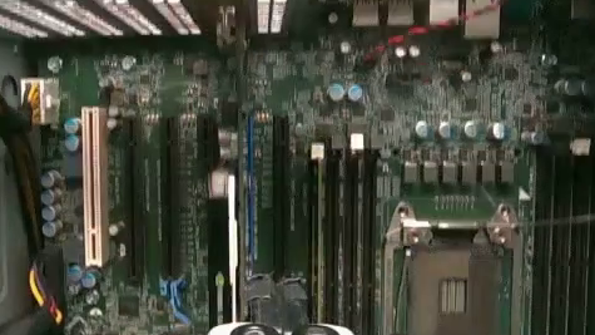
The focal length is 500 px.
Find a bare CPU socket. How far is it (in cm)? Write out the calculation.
Position in the image: (451, 284)
Edges: (387, 274), (518, 276)
Span in pixels = √((518 - 387)² + (276 - 274)²) = 131 px
Physical span ≈ 7.3 cm
Depth = focal length × physical span / span in pixels = 500 × 7.3 / 131 = 27.9 cm
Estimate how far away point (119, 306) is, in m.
0.280
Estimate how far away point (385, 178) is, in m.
0.271
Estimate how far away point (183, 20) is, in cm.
22.6
